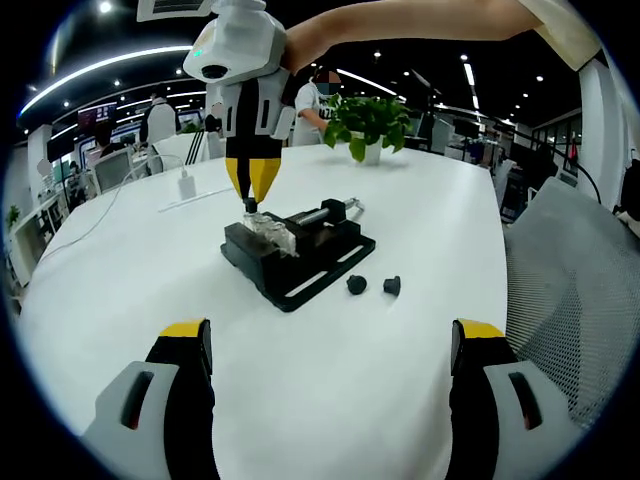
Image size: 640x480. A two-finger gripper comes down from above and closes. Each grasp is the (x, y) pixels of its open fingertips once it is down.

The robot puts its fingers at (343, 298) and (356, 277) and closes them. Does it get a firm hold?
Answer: Yes

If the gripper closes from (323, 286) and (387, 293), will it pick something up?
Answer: No

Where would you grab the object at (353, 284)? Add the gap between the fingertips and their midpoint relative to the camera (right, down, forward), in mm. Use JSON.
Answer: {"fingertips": [[340, 294], [368, 281]], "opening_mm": 34, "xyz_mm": [27, 52, 197]}

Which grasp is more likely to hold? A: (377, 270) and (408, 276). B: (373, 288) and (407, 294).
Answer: B

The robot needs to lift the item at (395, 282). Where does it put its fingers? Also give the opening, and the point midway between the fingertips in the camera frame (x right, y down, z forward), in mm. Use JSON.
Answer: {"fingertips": [[374, 285], [407, 292]], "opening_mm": 34, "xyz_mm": [62, 54, 196]}

